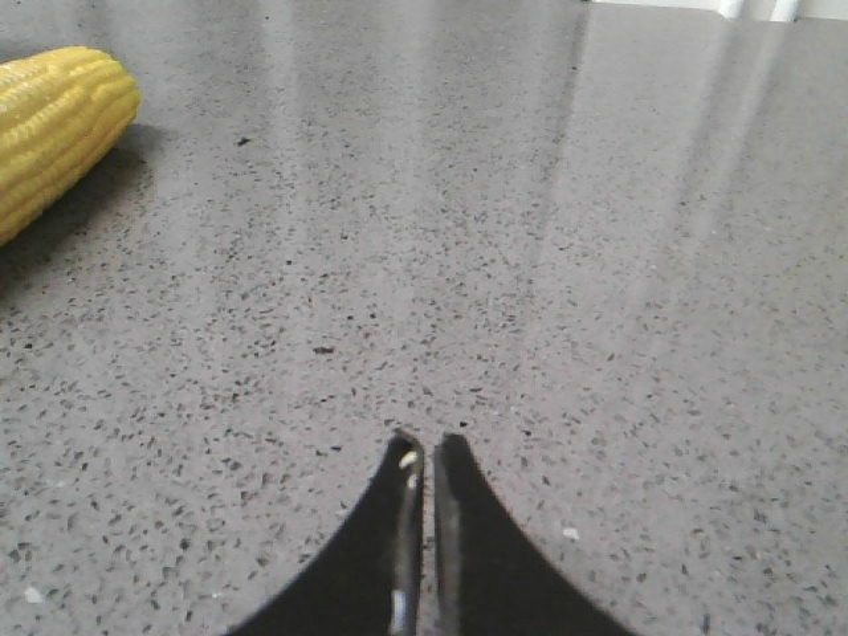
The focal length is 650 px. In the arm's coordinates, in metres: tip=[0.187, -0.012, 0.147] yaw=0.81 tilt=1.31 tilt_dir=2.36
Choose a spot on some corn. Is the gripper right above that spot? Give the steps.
Corn: pixel (69, 100)
Going straight down, the gripper lands at: (421, 600)
Error right in the picture: about -0.132 m
Error up in the picture: about 0.171 m
Picture right, in the arm's axes = (cos(yaw), sin(yaw)) = (cos(0.81), sin(0.81)) = (0.689, 0.724)
Picture up, in the arm's axes = (-sin(yaw), cos(yaw)) = (-0.724, 0.689)
Move = error right * picture right + error up * picture up = -0.132 * (0.689, 0.724) + 0.171 * (-0.724, 0.689) = (-0.215, 0.022) m
New position = tip + move = (0.187, -0.012) + (-0.215, 0.022) = (-0.028, 0.010) m
Length of the move = sqrt((-0.215)^2 + 0.022^2) = 0.216 m
Lined up (within 0.02 m)? 0.216 >= 0.02, so no
